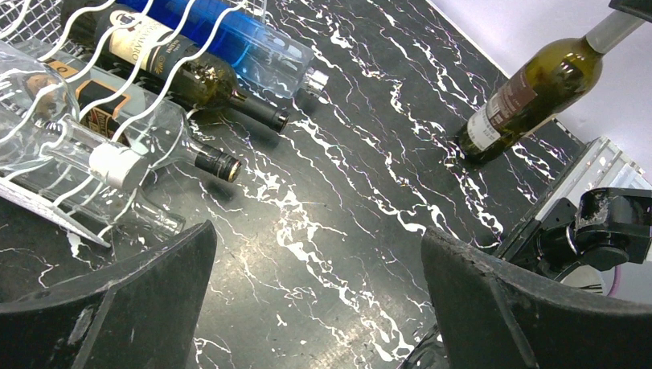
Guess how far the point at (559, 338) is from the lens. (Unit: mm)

64 millimeters

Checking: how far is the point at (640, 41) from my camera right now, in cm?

53.3 centimeters

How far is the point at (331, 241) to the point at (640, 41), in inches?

22.0 inches

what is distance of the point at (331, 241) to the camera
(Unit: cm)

44.8 centimeters

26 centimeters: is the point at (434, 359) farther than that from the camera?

Yes

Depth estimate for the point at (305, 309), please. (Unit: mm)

407 millimeters

